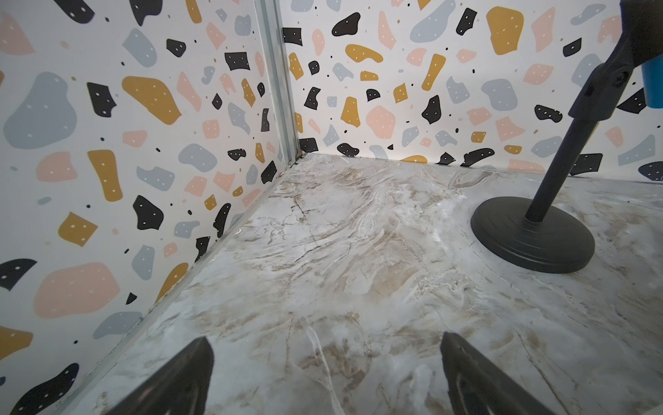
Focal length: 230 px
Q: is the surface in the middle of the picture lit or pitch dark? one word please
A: lit
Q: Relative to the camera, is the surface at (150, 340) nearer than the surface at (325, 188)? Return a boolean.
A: true
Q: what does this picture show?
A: it shows a gripper's view of a marbled surface with a black round-based stand on it, enclosed by white panels with a speckled, colourful pattern.
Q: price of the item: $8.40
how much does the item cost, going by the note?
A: it costs $8.40.
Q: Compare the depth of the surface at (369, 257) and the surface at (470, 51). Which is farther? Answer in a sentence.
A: Between the surface at (470, 51) and the surface at (369, 257), the one that lies farther from the camera is the surface at (470, 51).
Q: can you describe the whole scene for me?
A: a marble-patterned surface sits in a corner between two white panels covered in colourful terrazzo-style shapes. a black stand with a round base and a tilted pole is on the right, with a bit of something blue at the edge. two dark gripper fingers poke in from the bottom.
